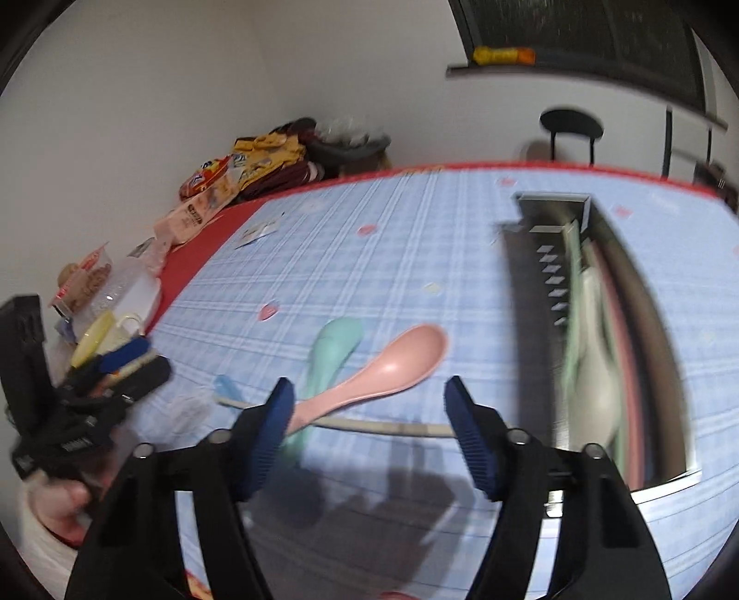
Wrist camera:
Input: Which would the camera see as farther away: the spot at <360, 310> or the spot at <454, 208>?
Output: Between the spot at <360, 310> and the spot at <454, 208>, the greater distance from the camera belongs to the spot at <454, 208>.
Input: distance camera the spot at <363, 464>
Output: The photo places the spot at <363, 464> at a depth of 15.8 cm.
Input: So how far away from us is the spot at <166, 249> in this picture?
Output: The spot at <166, 249> is at a depth of 54.9 cm.
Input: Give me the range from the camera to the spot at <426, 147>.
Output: The z-distance from the camera to the spot at <426, 147> is 106.6 cm.
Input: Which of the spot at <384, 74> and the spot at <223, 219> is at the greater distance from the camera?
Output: Depth comparison of the spot at <384, 74> and the spot at <223, 219>: the farther is the spot at <384, 74>.
